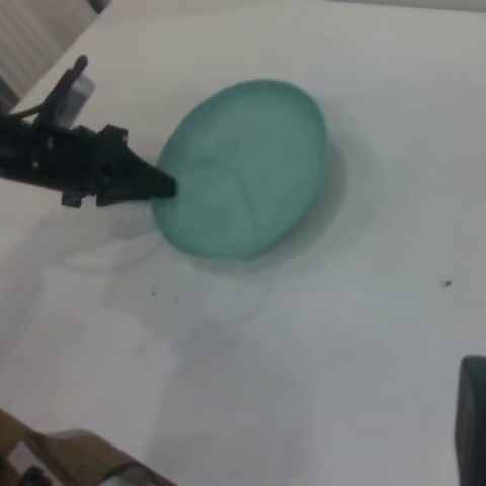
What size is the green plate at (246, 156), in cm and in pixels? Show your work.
Real size ≈ 21.0 cm
Edges: (167, 239), (313, 102)
Size in the image = sqrt((313 - 167)^2 + (239 - 102)^2) = 200 px
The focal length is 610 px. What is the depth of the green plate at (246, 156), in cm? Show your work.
Depth = focal length * real size / size in the image = 610 * 21.0 / 200 = 64.0 cm
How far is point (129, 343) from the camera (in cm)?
60.1
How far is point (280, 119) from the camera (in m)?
0.689
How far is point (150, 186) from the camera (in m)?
0.626
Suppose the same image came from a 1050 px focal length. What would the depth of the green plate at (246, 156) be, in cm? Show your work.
Depth = focal length * real size / size in the image = 1050 * 21.0 / 200 = 110.2 cm
